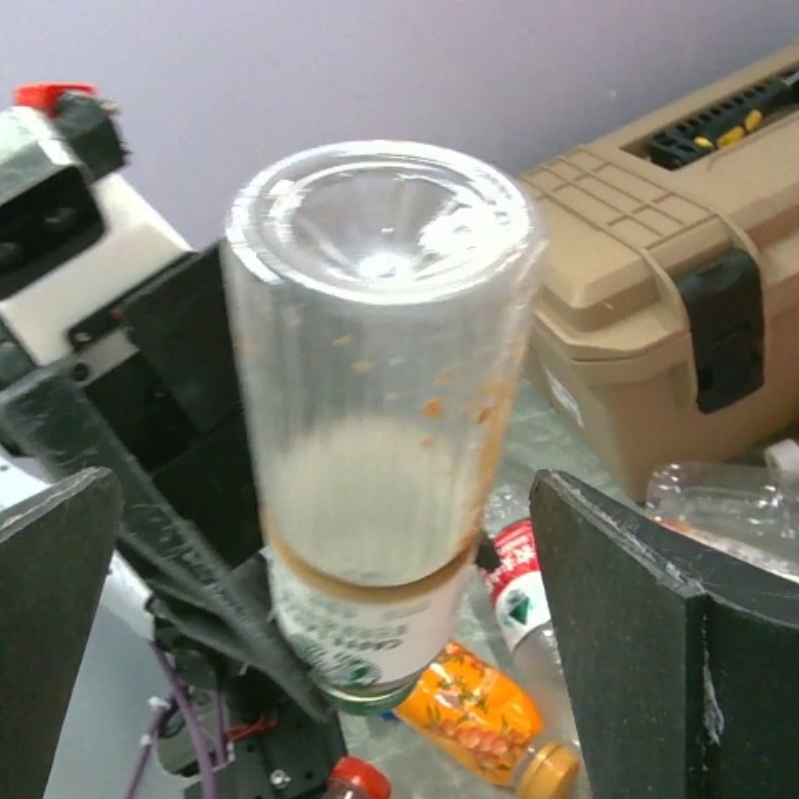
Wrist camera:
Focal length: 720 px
Using clock directions with 12 straight ahead, is the tan toolbox at 758,253 nearer 3 o'clock or 9 o'clock for someone in front of the camera facing it?
9 o'clock
Would turning the camera to the right make the tan toolbox at 758,253 drift toward the edge of the frame?
No
